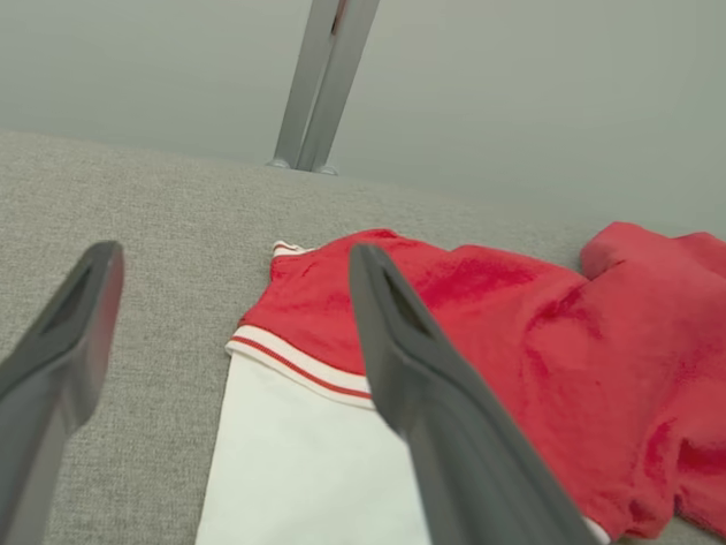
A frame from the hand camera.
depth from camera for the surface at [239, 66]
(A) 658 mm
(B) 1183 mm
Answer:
(A)
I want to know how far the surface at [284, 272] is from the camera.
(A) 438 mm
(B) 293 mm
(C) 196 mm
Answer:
(B)
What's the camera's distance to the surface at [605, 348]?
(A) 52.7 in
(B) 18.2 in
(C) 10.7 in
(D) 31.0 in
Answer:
(C)
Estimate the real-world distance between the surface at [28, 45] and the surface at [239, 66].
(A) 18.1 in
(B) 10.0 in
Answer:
(B)
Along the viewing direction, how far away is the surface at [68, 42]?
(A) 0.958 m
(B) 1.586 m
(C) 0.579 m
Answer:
(C)
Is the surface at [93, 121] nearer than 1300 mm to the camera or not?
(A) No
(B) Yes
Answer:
(B)
